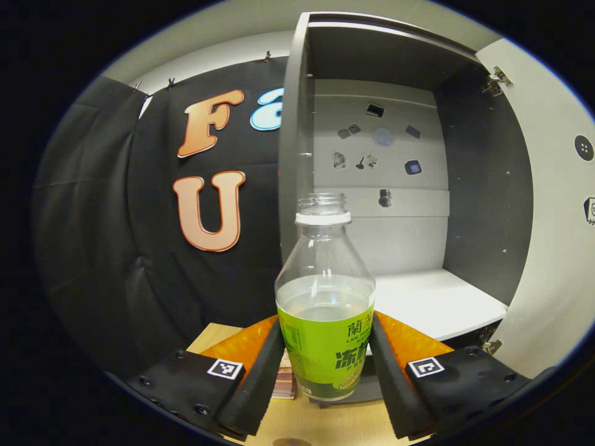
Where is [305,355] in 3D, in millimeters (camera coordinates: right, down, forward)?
(1, 98, 102)

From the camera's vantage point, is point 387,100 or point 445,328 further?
point 387,100

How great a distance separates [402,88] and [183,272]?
1117 millimetres

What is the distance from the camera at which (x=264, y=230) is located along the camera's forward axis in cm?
65.5

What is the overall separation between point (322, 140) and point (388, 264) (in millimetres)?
399

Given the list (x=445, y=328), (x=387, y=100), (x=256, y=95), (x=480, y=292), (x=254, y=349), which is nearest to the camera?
(x=254, y=349)

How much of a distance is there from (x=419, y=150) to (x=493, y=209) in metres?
0.275

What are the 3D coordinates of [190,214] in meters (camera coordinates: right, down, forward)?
(-0.413, -0.039, 0.683)

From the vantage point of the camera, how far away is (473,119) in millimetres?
252

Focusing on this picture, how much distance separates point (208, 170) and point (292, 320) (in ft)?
2.332

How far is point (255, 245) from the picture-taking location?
664 millimetres

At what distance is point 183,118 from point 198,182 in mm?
393

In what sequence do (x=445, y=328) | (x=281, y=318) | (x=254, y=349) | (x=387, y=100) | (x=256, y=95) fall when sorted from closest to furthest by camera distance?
(x=254, y=349)
(x=281, y=318)
(x=445, y=328)
(x=387, y=100)
(x=256, y=95)

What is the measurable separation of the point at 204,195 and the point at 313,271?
682mm

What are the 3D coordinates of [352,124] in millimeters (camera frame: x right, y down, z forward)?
(135, -295, 446)

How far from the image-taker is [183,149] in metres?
0.674

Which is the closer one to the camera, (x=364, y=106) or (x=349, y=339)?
(x=349, y=339)

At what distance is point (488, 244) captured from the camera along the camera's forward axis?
255mm

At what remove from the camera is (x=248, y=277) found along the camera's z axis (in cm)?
68.2

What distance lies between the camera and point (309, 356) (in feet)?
0.331

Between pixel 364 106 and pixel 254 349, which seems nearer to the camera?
pixel 254 349

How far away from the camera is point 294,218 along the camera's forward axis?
192 mm

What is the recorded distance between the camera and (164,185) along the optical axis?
0.694 metres
